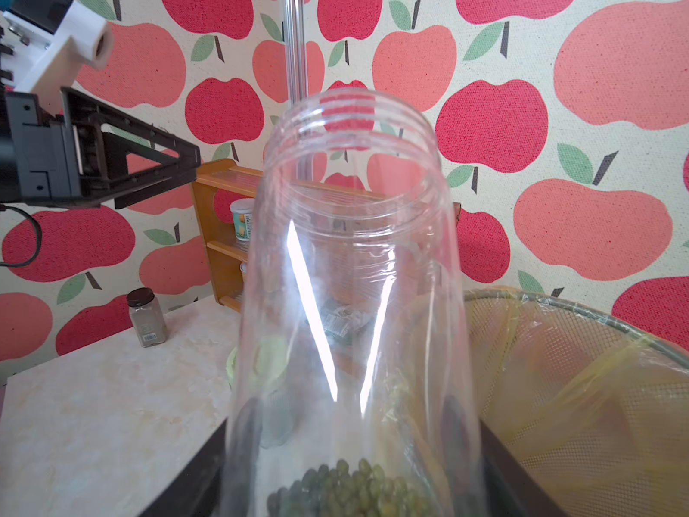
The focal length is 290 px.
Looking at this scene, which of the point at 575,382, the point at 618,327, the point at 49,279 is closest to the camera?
the point at 618,327

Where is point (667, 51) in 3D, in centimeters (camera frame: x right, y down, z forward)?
(38.7, -23.1, 33.2)

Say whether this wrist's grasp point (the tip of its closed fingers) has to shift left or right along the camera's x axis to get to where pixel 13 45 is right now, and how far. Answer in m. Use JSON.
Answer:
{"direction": "left", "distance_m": 0.210}

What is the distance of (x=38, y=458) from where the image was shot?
0.42 meters

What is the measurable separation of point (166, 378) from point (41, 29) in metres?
0.51

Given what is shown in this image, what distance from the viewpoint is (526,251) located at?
0.50 m

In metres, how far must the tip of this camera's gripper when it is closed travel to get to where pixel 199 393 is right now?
0.51

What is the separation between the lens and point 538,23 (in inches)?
15.99

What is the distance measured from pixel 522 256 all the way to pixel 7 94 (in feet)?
2.05

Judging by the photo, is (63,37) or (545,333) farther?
(545,333)

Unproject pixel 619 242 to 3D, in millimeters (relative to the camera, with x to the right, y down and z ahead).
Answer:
(401, -22, 414)

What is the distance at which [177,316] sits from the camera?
0.68 meters

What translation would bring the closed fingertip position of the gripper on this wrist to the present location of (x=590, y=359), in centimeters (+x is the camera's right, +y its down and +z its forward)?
(23.1, 4.1, 17.7)

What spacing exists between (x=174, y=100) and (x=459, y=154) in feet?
1.95

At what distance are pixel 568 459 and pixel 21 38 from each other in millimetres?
570

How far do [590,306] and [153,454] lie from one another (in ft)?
2.29

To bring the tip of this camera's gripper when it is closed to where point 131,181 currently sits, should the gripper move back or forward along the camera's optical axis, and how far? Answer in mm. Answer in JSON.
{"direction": "forward", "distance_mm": 131}

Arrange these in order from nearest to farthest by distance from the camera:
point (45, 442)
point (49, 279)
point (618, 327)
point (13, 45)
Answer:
point (13, 45) < point (618, 327) < point (45, 442) < point (49, 279)

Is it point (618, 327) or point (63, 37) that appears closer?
point (63, 37)

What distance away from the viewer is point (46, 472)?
0.41 meters

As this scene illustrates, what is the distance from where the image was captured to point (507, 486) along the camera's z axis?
6.5 centimetres

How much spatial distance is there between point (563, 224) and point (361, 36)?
0.53 meters

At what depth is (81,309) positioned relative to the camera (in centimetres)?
61.8

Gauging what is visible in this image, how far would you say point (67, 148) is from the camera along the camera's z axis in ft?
0.59

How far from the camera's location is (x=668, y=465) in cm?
24.5

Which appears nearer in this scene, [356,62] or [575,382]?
[575,382]

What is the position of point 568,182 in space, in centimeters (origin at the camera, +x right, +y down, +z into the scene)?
(34.3, -10.8, 43.5)
